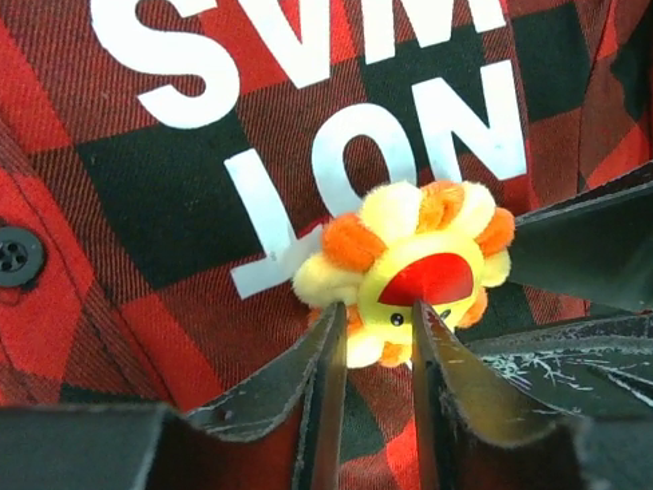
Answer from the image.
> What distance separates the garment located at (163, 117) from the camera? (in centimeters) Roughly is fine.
12 cm
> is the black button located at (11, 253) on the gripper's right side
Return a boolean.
false
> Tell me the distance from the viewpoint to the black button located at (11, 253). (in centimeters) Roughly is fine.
10 cm
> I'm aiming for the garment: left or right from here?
left
